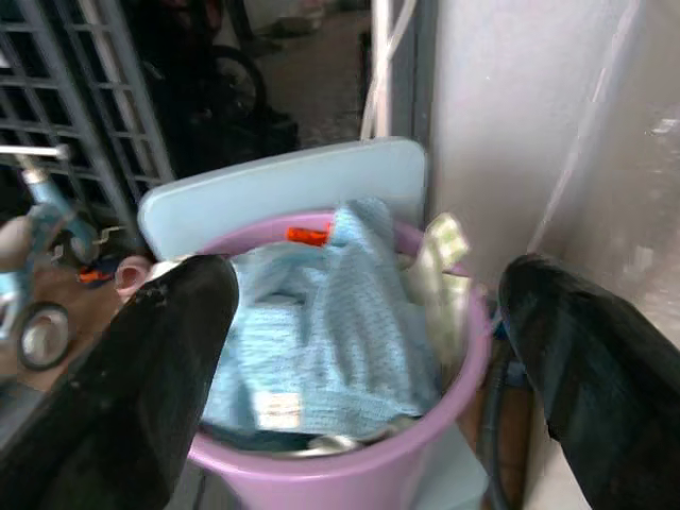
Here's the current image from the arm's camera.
**Question:** Compute the depth of the clothes at (319,329) in camera coordinates.
A) 7.4 cm
B) 20.7 cm
C) 34.7 cm
D) 12.4 cm
**Answer:** C) 34.7 cm

**Question:** How far into the scene is pixel (116,111), counting from the camera?
A) 52.9 cm
B) 114.0 cm
**Answer:** B) 114.0 cm

**Question:** am i right that pixel (507,287) is further from camera than pixel (309,491)
A) Yes
B) No
**Answer:** B) No

